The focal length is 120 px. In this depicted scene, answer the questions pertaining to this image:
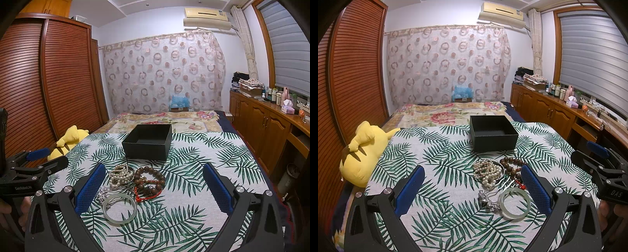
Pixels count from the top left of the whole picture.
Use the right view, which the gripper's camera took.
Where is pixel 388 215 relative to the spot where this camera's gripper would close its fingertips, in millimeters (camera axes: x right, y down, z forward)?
(-45, 10, -90)

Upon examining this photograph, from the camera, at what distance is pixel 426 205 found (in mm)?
194

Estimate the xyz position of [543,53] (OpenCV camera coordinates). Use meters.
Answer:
(1.313, -1.459, 1.579)

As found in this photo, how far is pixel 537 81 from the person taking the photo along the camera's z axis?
1.507 m

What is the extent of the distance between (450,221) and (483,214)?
0.208 feet

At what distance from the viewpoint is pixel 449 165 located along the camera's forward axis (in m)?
0.294

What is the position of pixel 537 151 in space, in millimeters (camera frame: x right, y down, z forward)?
(211, 62, 347)

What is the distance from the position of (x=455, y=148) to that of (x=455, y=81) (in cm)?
195.3

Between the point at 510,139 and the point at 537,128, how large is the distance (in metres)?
0.234

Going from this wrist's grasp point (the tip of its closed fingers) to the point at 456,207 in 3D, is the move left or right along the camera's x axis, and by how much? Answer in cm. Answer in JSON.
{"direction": "left", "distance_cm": 3.3}

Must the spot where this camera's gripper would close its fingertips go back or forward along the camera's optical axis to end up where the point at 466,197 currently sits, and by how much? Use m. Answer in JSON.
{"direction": "forward", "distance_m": 0.089}

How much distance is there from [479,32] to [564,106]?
184.5 centimetres

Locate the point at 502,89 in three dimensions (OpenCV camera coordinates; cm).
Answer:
(57.5, -82.7, 218.0)

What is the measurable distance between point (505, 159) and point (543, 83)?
1813mm

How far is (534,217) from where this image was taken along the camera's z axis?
17.2 cm

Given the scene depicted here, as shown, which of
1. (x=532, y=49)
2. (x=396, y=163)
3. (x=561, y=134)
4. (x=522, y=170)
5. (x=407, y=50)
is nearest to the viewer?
(x=522, y=170)

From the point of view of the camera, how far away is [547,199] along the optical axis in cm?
5.8

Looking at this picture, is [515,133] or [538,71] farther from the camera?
[538,71]

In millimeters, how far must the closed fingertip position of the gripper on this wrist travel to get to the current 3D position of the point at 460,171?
163

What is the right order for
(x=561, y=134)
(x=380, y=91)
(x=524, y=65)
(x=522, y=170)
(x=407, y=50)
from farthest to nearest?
(x=524, y=65), (x=407, y=50), (x=561, y=134), (x=380, y=91), (x=522, y=170)

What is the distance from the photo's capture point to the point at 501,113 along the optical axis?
1.369 metres

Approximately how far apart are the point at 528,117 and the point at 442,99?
5.193ft

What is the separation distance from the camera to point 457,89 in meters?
2.089

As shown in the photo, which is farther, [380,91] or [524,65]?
[524,65]

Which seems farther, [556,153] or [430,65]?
[430,65]

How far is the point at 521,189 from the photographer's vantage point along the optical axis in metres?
0.228

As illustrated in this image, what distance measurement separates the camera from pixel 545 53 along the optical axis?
5.029 ft
